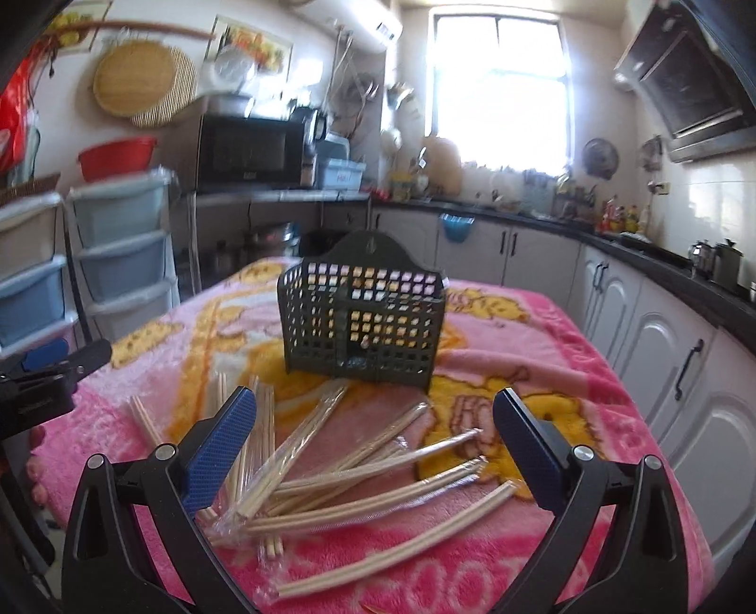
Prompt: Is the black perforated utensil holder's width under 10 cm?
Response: no

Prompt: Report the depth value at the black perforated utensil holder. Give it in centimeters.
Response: 29.2 cm

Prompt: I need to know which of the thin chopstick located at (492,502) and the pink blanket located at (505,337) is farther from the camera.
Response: the pink blanket

